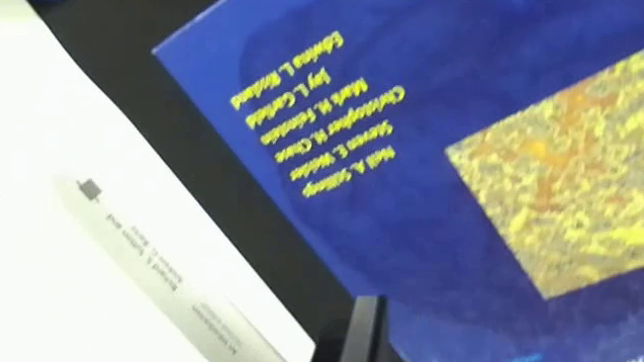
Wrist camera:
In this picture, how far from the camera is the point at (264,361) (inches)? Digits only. 14.8
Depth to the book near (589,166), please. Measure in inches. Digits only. 8.8
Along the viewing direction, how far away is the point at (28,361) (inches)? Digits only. 15.6
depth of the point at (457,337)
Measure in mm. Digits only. 281
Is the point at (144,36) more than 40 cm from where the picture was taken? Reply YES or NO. NO.
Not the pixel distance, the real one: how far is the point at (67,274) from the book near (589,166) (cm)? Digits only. 24.8
